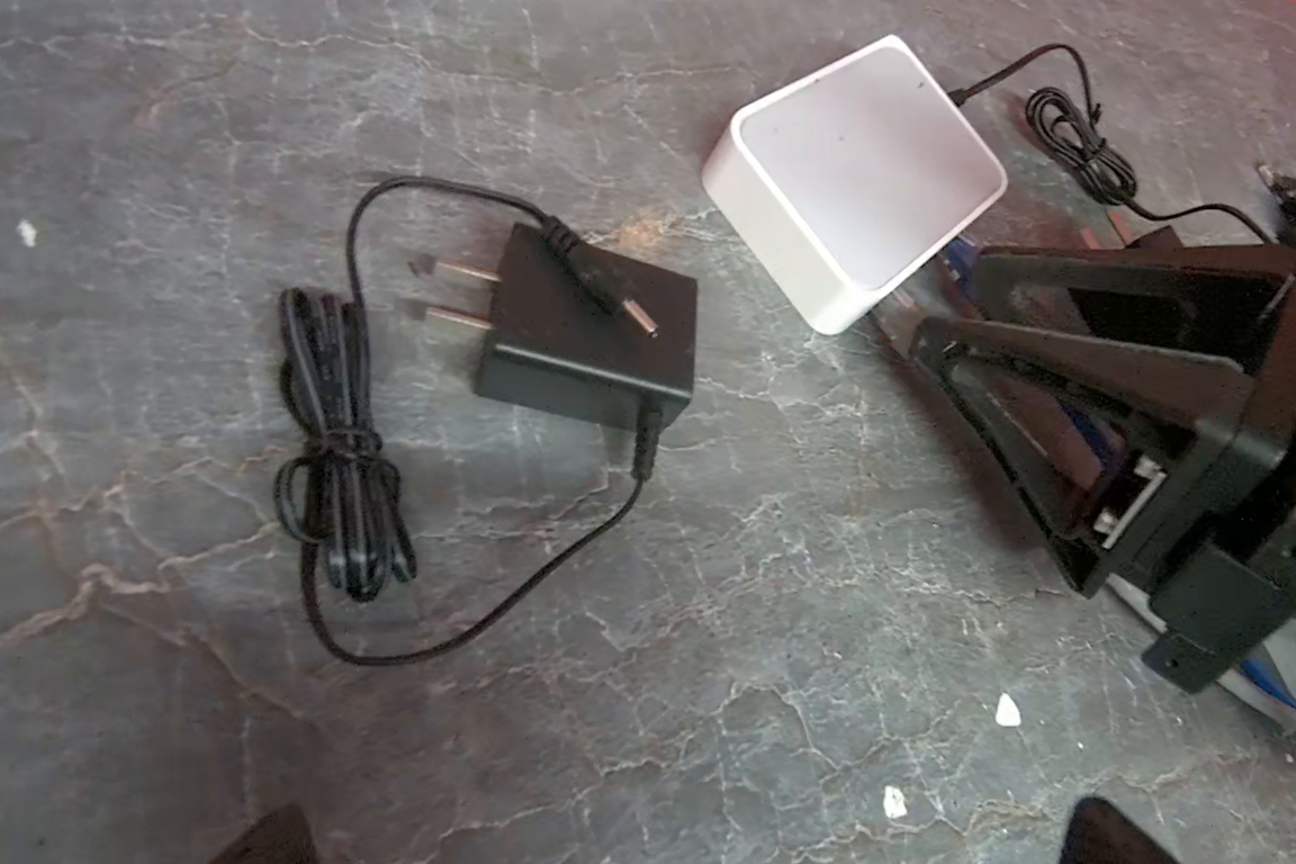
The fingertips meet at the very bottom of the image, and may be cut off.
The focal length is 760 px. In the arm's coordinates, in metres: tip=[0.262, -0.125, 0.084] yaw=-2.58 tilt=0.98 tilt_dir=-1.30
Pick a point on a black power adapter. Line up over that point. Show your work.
Black power adapter: at (594, 317)
Where the gripper would land: (528, 837)
Gap right in the image ~ 0.000 m
Gap up in the image ~ 0.102 m
Image right, in the arm's axes = (cos(yaw), sin(yaw)) = (cos(-2.58), sin(-2.58)) = (-0.846, -0.533)
Image up, in the arm's axes = (-sin(yaw), cos(yaw)) = (0.533, -0.846)
Move = gap right * image right + gap up * image up = 0.000 * (-0.846, -0.533) + 0.102 * (0.533, -0.846) = (0.054, -0.086) m
New position = tip + move = (0.262, -0.125) + (0.054, -0.086) = (0.316, -0.211) m
Length of the move = sqrt(0.054**2 + (-0.086)**2) = 0.102 m
Lined up to begin with (within 0.02 m)? 0.102 >= 0.02, so no
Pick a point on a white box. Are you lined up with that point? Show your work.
White box: at (848, 172)
Where the gripper would land: (528, 837)
Gap right in the image ~ 0.082 m
Gap up in the image ~ 0.176 m
Image right, in the arm's axes = (cos(yaw), sin(yaw)) = (cos(-2.58), sin(-2.58)) = (-0.846, -0.533)
Image up, in the arm's axes = (-sin(yaw), cos(yaw)) = (0.533, -0.846)
Move = gap right * image right + gap up * image up = 0.082 * (-0.846, -0.533) + 0.176 * (0.533, -0.846) = (0.024, -0.193) m
New position = tip + move = (0.262, -0.125) + (0.024, -0.193) = (0.286, -0.318) m
Length of the move = sqrt(0.024**2 + (-0.193)**2) = 0.194 m
Lined up (within 0.02 m)? 0.194 >= 0.02, so no
